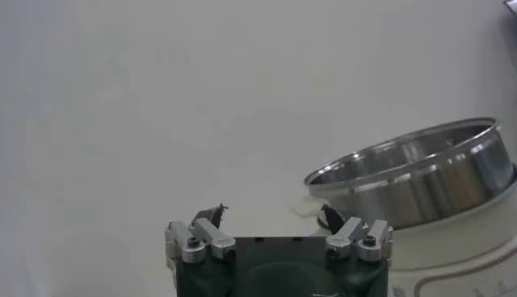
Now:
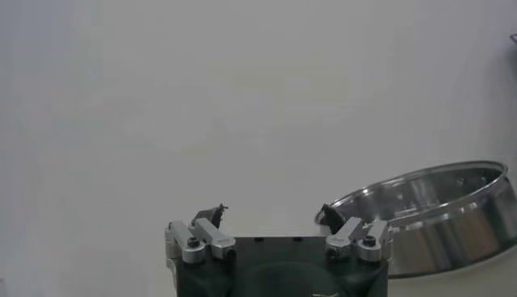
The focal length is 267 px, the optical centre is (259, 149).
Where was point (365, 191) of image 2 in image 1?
[356, 156]
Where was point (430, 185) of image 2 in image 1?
[421, 148]
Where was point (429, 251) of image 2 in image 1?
[416, 202]
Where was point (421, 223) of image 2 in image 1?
[409, 175]
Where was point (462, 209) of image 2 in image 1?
[450, 160]
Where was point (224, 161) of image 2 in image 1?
[215, 130]
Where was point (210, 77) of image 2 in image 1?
[198, 43]
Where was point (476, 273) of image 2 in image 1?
[461, 222]
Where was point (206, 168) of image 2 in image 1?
[196, 137]
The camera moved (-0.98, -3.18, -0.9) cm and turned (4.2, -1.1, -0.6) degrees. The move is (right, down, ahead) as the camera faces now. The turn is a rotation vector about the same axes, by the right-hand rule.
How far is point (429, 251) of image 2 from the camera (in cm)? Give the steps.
Match in image 1: (416, 202)
Lens distortion: small
With the camera's turn undone = (416, 202) rotated by (-4.2, 1.1, 0.6) degrees = (425, 225)
Shift in y = 225 - 251 = -26 px
Pixels from centre = 225 - 149 = 76 px
Depth = (focal length * move down - pixels from centre * move ahead) / shift = (267 * (-3.18) - 76 * (-0.9)) / (-26) = (-849.06 - (-68.4)) / (-26) = -780.66 / (-26) = 30.0 cm
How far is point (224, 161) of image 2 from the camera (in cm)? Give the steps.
Match in image 1: (215, 130)
Lens distortion: small
With the camera's turn undone = (215, 130) rotated by (-4.2, 1.1, 0.6) degrees = (220, 149)
Shift in y = 149 - 161 = -12 px
Pixels from centre = 149 - 149 = 0 px
Depth = (focal length * move down - pixels from centre * move ahead) / shift = (267 * (-3.18) - 0 * (-0.9)) / (-12) = (-849.06 - 0) / (-12) = -849.06 / (-12) = 70.8 cm
